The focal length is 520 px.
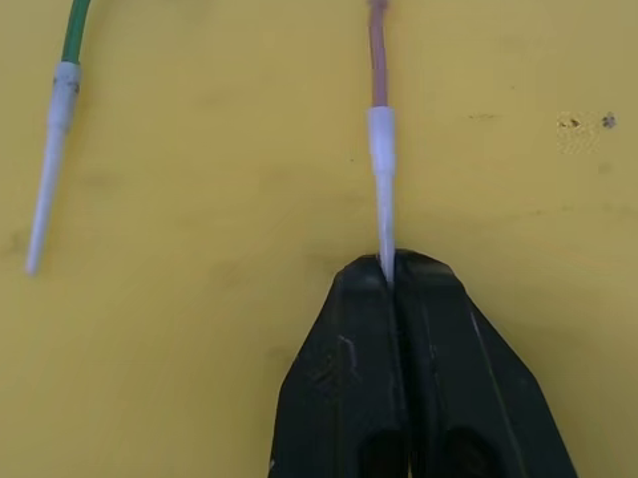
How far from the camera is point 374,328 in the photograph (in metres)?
0.072

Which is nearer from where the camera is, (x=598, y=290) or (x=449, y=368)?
(x=449, y=368)

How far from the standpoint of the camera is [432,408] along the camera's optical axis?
0.208ft

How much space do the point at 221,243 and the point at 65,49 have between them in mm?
55

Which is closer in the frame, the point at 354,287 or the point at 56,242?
the point at 354,287

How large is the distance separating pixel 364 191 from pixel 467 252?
0.023 meters

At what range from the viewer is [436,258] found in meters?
0.099

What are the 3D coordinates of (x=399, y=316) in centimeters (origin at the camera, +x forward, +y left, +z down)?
(8.2, -1.3, 1.2)

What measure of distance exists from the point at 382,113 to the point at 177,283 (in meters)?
0.053

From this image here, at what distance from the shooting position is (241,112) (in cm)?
11.0

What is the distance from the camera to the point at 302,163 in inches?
4.16

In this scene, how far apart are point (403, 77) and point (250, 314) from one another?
6.0cm

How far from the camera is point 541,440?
0.200 feet

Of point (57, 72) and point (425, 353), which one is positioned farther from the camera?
point (57, 72)

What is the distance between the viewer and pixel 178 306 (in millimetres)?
98

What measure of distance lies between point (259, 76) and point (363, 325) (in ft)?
0.212

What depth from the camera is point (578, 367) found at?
0.301ft

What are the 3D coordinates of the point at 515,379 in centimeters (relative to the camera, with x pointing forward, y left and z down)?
(6.7, -2.6, 1.8)

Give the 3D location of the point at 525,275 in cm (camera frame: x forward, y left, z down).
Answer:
(9.8, -4.0, 0.7)

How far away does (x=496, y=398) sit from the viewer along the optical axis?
6.3 cm
